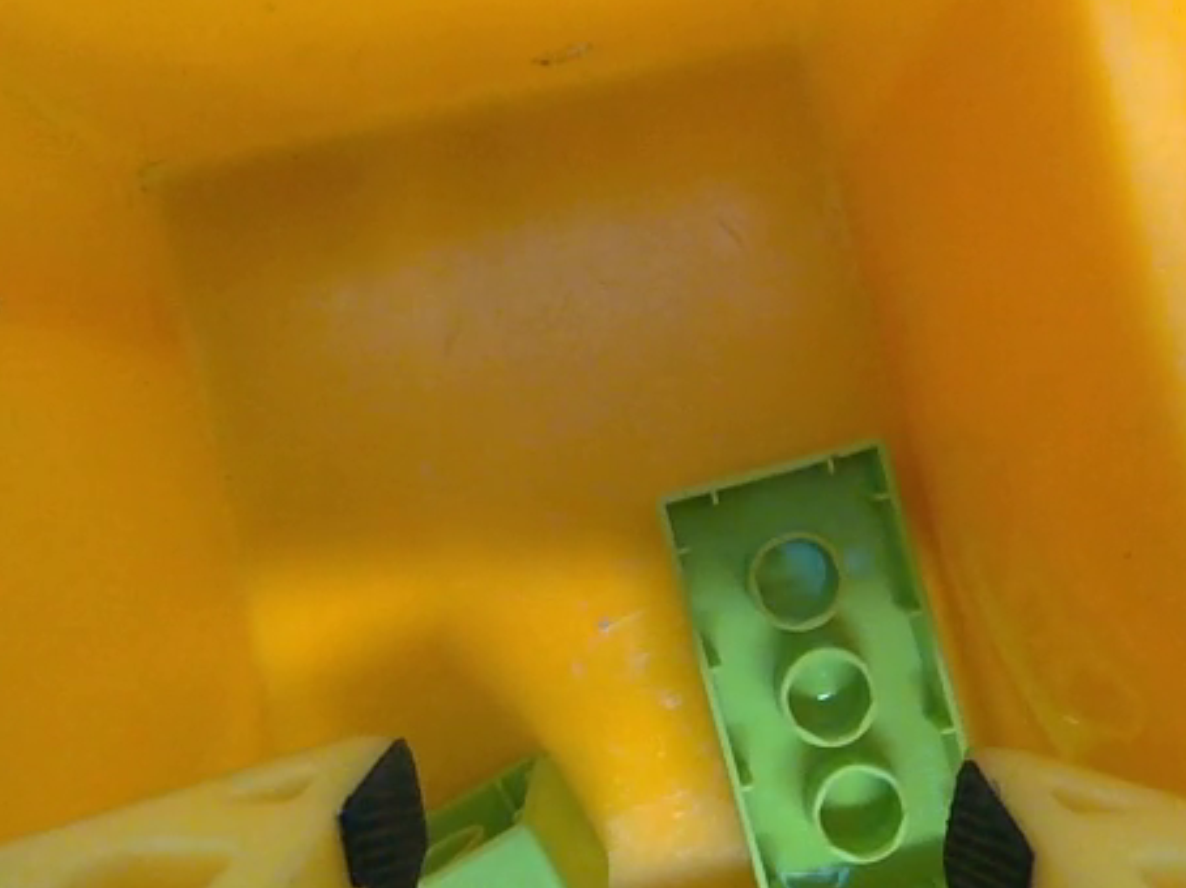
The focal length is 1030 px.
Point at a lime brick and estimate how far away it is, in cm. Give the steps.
Position in the image: (811, 711)
Edge pixels: (720, 733), (947, 672)
Span in the image = √((947 − 720)² + (733 − 672)²) = 235 px
Physical span ≈ 3.2 cm
Depth = focal length × physical span ÷ span in the image = 1030 × 3.2 ÷ 235 = 14.0 cm
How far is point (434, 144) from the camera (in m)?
0.150
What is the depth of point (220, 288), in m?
0.148
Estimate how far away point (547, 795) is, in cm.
13.4
